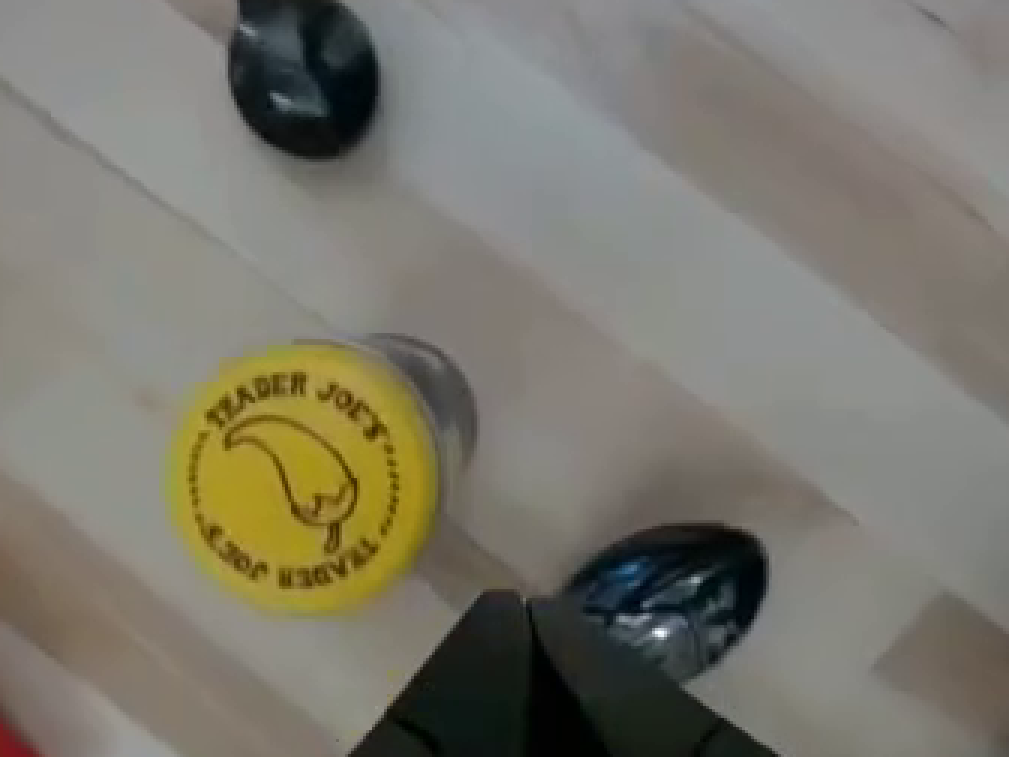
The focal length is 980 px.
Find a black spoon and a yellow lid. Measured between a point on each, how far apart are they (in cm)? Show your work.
Black spoon: at (304, 70), depth ≈ 24.2 cm
Yellow lid: at (304, 467), depth ≈ 16.7 cm
Gap in the image plane ≈ 9.9 cm
Depth gap = 24.2 - 16.7 = 7.5 cm
Straight-line distance = sqrt(gap in the image plane^2 + depth gap^2) = sqrt(9.9^2 + 7.5^2) = 12.4 cm
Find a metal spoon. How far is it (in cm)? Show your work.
Position in the image: (671, 587)
Edge pixels: (630, 536), (737, 642)
Apparent size = sqrt((737 - 630)^2 + (642 - 536)^2) = 151 px
Physical size ≈ 3.9 cm
Distance from the camera = focal length * physical size / apparent size = 980 * 3.9 / 151 = 25.3 cm
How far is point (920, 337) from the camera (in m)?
0.256
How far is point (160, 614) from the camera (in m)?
0.291
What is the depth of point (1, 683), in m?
0.299
